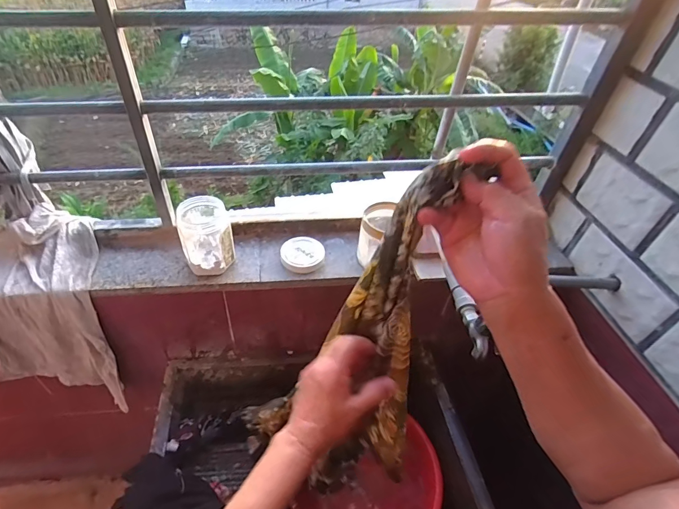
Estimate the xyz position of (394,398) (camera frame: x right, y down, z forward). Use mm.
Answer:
(58, 158, 427)

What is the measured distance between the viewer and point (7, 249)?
679 mm

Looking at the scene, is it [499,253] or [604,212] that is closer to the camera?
[499,253]

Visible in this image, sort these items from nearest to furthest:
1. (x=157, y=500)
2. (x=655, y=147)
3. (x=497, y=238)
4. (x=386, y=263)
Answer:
(x=497, y=238)
(x=386, y=263)
(x=157, y=500)
(x=655, y=147)

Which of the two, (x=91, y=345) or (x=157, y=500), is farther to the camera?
(x=91, y=345)

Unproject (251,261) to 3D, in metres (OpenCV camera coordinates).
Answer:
(-0.174, 0.014, 0.733)

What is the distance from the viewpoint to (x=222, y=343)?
81.3 cm

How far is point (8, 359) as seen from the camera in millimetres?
715

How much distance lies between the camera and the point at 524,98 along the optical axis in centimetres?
70.9

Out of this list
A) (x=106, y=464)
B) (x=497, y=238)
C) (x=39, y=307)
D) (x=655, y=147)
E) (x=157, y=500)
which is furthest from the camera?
(x=106, y=464)

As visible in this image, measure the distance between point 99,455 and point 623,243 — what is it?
1.436 metres

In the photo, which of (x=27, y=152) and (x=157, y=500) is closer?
(x=157, y=500)

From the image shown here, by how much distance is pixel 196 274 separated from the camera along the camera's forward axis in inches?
27.54

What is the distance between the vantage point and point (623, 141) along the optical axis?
777 mm

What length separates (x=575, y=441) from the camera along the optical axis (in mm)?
325

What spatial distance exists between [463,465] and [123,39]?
905mm

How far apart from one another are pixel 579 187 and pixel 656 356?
1.113 ft

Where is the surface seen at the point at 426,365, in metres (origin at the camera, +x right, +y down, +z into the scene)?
(0.186, 0.243, 0.861)

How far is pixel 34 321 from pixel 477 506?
0.855 metres

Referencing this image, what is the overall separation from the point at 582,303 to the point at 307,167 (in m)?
0.590

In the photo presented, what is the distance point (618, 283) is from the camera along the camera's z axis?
2.350 ft

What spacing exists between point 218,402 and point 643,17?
112.7 cm

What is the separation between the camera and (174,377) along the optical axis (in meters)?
0.784
